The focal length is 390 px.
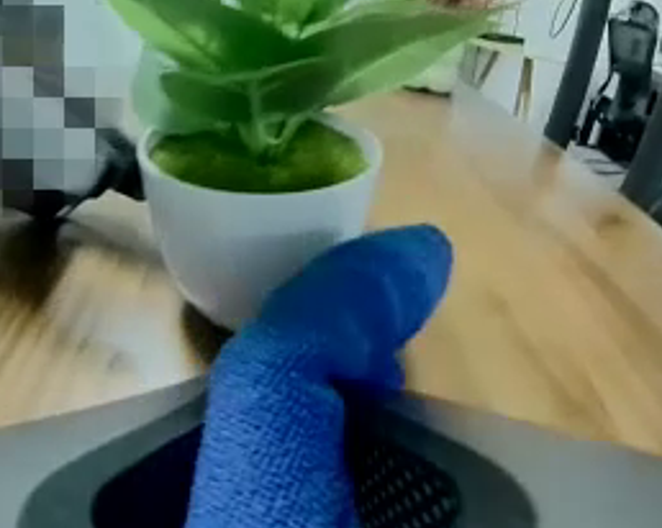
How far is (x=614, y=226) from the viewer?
29.4 centimetres

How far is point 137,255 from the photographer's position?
0.21 metres

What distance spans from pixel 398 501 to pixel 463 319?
0.443 ft

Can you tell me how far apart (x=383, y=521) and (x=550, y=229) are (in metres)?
0.26

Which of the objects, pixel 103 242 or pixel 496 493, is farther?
pixel 103 242

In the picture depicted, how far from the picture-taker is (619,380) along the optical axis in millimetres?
176

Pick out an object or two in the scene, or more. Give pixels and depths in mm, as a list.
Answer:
- pot [245,219]: 121 mm
- blue cloth [298,493]: 74 mm

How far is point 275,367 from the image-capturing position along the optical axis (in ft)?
0.28

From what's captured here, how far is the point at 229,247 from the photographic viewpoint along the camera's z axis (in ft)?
0.42

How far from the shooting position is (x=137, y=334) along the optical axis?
0.547 ft

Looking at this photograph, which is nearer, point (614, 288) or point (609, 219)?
point (614, 288)

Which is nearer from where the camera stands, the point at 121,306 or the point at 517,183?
the point at 121,306

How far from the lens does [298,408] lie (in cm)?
8.2

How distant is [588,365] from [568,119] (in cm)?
57.1

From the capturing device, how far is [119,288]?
18.5 centimetres

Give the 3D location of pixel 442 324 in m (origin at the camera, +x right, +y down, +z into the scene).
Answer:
(0.058, 0.032, 0.199)

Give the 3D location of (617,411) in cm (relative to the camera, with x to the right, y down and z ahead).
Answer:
(13.5, 7.4, 16.2)

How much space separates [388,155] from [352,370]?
0.29m
